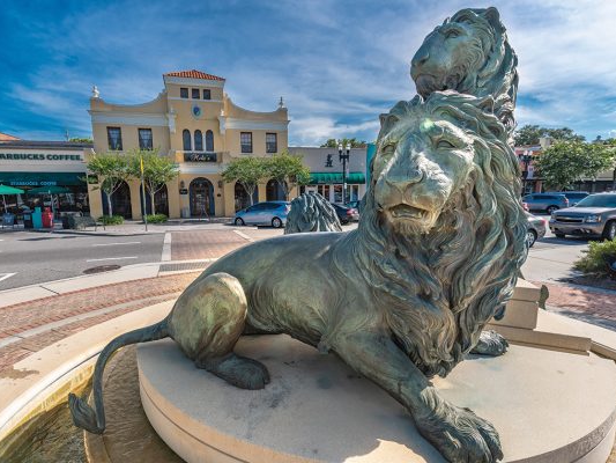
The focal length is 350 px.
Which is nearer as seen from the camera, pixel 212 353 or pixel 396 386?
pixel 396 386

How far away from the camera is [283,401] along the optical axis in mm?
1852

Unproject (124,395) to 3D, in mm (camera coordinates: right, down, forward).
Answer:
(-1295, 1157, 2523)

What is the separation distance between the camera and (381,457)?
1453mm

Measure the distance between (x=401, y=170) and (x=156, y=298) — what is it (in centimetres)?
510

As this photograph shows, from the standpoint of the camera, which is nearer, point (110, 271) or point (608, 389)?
point (608, 389)

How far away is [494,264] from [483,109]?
680 millimetres

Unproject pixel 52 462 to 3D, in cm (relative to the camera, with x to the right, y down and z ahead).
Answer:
(-139, 126, 196)

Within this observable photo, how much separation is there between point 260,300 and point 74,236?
1745cm

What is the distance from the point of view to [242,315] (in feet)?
6.37

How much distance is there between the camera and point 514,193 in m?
1.53

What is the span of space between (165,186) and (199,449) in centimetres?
2724

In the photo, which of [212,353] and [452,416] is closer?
[452,416]

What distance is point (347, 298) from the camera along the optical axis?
1750mm

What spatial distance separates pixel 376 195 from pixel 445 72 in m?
1.56

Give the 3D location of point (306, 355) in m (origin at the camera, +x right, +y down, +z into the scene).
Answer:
(0.00, 0.84, 2.37)

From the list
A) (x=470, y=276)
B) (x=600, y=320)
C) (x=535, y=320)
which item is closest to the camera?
(x=470, y=276)

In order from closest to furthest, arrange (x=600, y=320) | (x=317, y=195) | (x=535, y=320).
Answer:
(x=535, y=320), (x=317, y=195), (x=600, y=320)

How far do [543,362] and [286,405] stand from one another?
1765 mm

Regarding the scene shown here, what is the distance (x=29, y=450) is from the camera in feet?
6.75

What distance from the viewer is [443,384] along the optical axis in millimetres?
2032

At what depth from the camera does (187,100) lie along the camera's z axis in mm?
26011

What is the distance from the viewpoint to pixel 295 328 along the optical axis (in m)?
2.00
